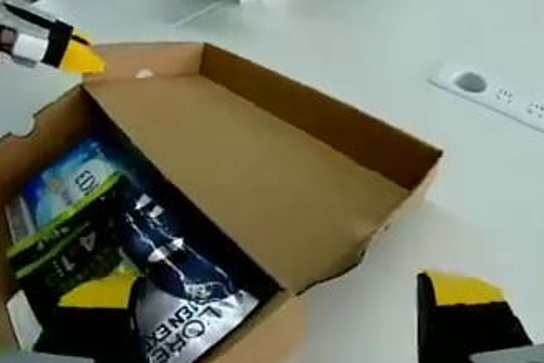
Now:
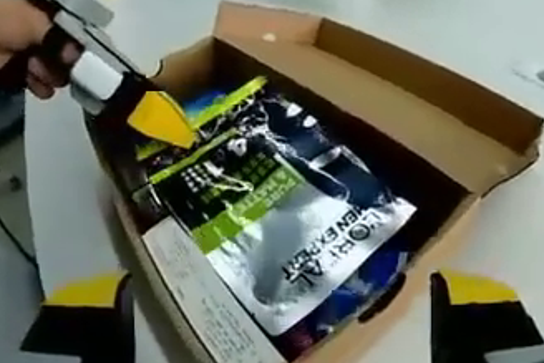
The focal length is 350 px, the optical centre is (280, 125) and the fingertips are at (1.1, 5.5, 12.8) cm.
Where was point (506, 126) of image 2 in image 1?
[397, 161]
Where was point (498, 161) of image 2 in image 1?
[363, 216]
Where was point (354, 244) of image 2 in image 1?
[186, 342]
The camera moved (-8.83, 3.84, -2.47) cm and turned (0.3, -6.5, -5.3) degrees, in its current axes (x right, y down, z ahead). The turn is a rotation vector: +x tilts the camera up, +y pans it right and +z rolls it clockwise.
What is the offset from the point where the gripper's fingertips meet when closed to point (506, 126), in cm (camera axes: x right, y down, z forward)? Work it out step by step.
Same point in image 1: (397, 161)
Lens distortion: too large to triangulate
Depth by eye ≈ 27.0 cm
Right of the camera ≈ 20.6 cm
Down from the camera ≈ 0.1 cm
From the fingertips = (right, down, depth) - fingertips = (20.6, 0.1, 27.0) - (1.1, 5.5, 12.8) = (19.5, -5.4, 14.2) cm
Between the fingers? no
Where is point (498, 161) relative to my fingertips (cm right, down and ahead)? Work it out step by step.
Same point in image 1: (363, 216)
Lens distortion: too large to triangulate
Depth by eye ≈ 22.1 cm
Right of the camera ≈ 16.1 cm
Down from the camera ≈ 2.7 cm
From the fingertips = (right, down, depth) - fingertips = (16.1, 2.7, 22.1) - (1.1, 5.5, 12.8) = (15.0, -2.8, 9.3) cm
Between the fingers? no
